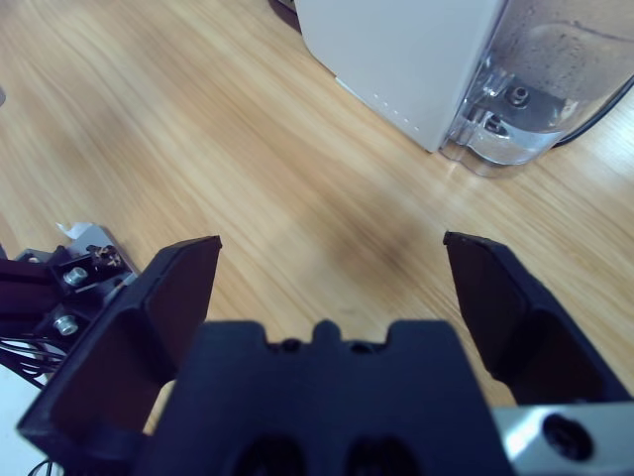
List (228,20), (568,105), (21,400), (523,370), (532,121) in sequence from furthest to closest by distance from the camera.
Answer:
1. (228,20)
2. (21,400)
3. (532,121)
4. (568,105)
5. (523,370)

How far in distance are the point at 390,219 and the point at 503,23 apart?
0.147m

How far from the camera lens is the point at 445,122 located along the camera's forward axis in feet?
0.714

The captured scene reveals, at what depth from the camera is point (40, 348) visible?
0.779ft

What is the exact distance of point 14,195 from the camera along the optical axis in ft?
1.050

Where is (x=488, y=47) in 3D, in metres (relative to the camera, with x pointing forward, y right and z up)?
(0.157, 0.089, 0.111)

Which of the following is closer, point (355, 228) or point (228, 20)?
point (355, 228)

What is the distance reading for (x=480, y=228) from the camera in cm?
24.7

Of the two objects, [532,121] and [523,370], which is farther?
[532,121]

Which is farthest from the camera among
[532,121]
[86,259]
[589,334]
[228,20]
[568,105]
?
[228,20]

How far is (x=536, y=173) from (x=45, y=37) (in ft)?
1.984

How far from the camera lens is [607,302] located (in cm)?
22.3

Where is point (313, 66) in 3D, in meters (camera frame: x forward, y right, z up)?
(0.300, -0.012, 0.189)

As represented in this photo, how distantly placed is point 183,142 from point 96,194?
107mm

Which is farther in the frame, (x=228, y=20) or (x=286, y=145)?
(x=228, y=20)

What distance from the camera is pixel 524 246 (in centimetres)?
23.9

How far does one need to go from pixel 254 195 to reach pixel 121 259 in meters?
0.135

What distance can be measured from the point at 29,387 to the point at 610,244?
0.535 metres

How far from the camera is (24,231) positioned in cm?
30.8

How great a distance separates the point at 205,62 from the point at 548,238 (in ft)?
1.235

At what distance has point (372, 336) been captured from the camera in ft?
0.790

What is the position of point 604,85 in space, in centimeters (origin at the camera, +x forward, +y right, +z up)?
(14.3, 14.1, 8.4)

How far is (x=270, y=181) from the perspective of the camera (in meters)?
0.280
